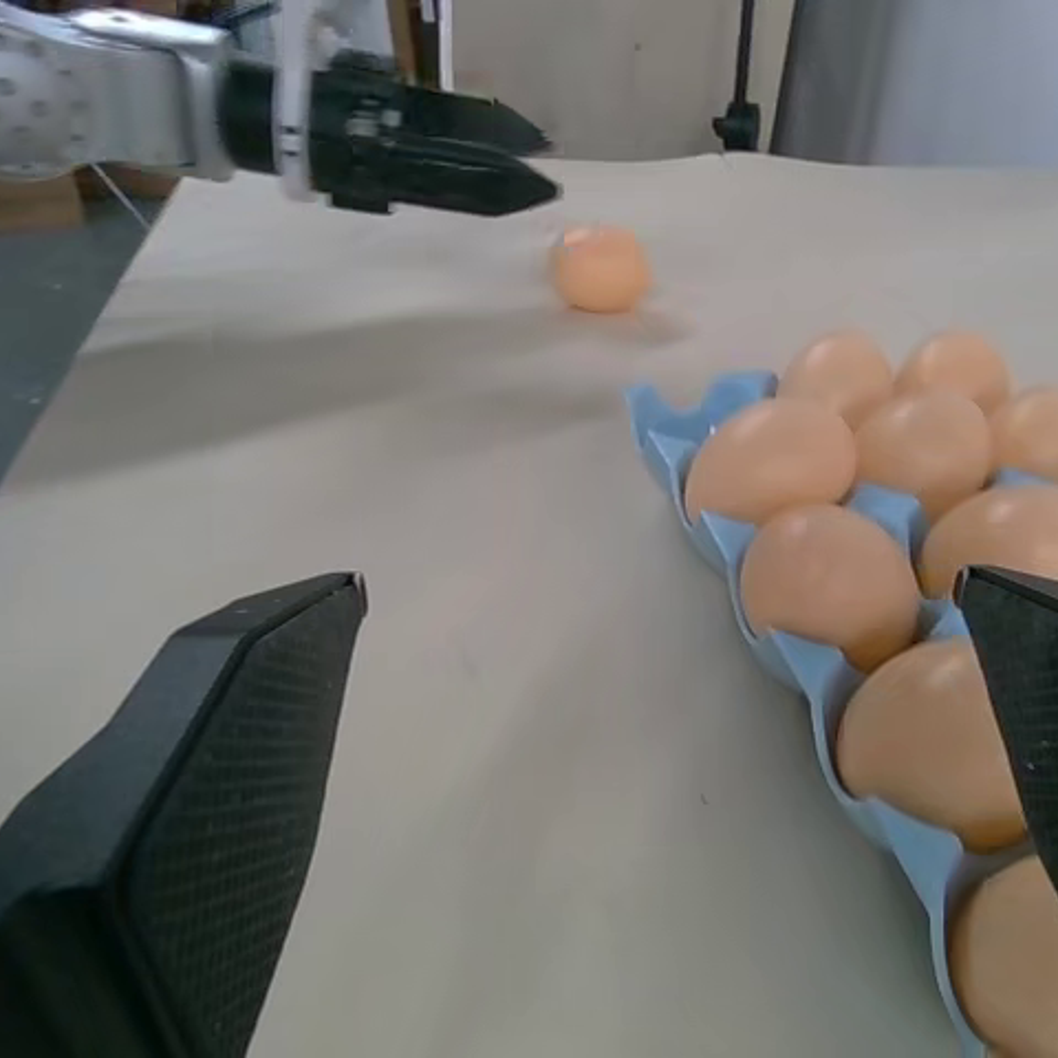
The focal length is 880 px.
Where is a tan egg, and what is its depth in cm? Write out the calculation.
Position in the image: (827, 578)
Edge pixels: (746, 551), (916, 612)
Apparent size = √((916 − 746)² + (612 − 551)²) = 181 px
Actual size ≈ 4.4 cm
Distance from the camera = focal length × actual size / apparent size = 880 × 4.4 / 181 = 21.4 cm
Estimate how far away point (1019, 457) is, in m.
0.281
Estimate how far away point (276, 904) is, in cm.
7.6
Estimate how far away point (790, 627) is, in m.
0.210
